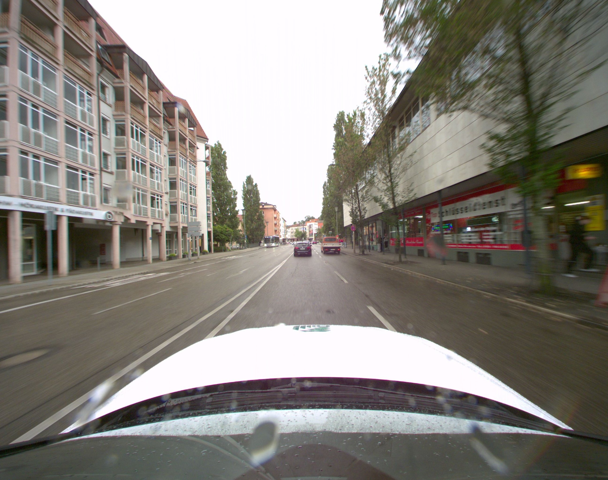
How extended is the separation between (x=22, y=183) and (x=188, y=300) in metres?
13.1

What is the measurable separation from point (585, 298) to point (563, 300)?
0.36 m

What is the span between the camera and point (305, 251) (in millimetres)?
21470

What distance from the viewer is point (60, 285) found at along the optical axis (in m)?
11.2

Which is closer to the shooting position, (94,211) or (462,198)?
(462,198)

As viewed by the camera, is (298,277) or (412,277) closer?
(412,277)

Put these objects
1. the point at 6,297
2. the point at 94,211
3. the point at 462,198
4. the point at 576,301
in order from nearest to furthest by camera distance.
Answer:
the point at 576,301 → the point at 6,297 → the point at 462,198 → the point at 94,211

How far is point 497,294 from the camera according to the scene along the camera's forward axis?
5.62 metres

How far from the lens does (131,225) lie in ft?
67.8

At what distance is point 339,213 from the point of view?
55694 mm

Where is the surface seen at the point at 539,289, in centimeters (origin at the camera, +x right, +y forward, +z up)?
(549, 540, -118)

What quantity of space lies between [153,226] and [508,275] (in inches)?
1101

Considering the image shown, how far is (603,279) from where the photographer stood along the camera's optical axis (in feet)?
14.1

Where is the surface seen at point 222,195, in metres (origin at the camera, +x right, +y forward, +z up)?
(-19.63, 51.95, 9.69)

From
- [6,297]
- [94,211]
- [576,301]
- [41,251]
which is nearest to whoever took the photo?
[576,301]

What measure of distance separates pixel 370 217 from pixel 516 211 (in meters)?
14.8

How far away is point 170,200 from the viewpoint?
26.4m

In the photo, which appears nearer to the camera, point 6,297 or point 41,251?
point 6,297

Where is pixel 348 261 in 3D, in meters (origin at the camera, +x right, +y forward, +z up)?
(2.84, 16.11, -1.62)

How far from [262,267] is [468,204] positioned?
39.1 feet

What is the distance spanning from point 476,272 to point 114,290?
14208 millimetres

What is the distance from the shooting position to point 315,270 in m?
11.7

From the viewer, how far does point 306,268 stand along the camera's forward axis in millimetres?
12409
